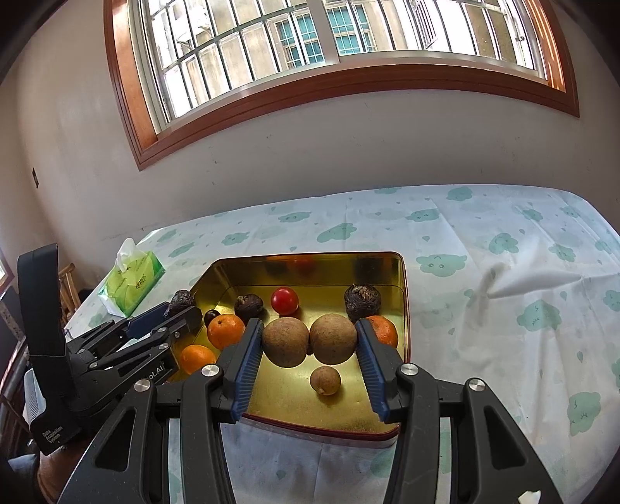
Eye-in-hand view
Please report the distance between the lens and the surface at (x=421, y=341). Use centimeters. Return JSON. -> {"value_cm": 19.6}
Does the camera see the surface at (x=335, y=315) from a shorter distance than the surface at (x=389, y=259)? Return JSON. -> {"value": true}
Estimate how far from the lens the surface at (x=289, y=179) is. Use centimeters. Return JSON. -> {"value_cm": 62.8}
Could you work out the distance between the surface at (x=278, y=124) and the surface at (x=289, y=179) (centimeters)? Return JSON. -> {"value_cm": 15.8}
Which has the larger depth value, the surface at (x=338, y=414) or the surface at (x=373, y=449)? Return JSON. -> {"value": "surface at (x=338, y=414)"}
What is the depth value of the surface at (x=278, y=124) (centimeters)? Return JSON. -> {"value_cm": 54.1}
